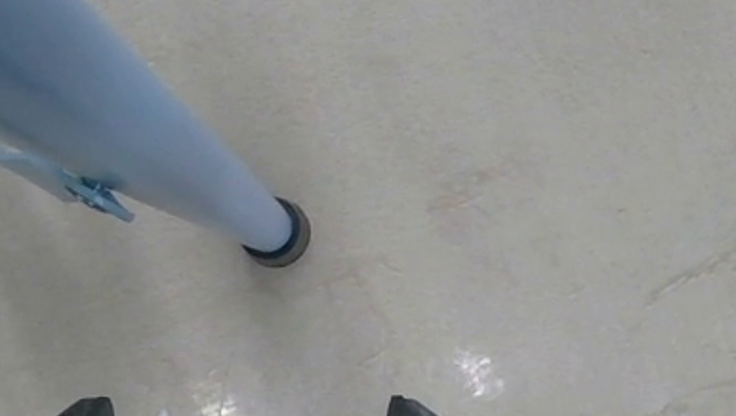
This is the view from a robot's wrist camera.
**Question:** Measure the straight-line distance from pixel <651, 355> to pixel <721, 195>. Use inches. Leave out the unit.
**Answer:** 2.2

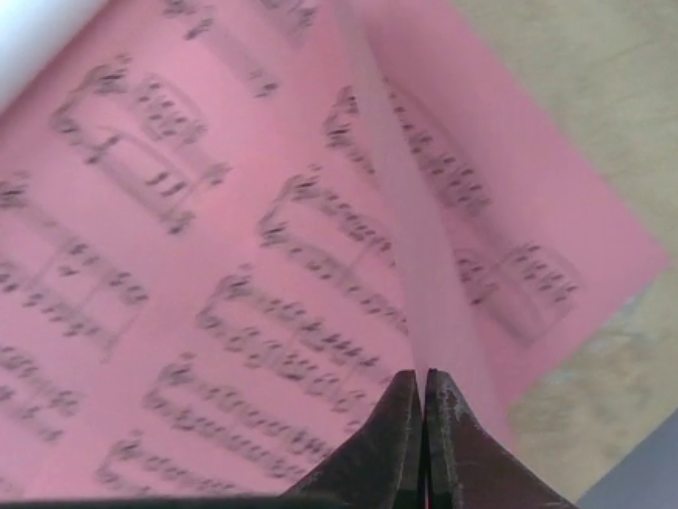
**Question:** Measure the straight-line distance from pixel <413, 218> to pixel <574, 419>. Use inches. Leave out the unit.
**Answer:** 4.4

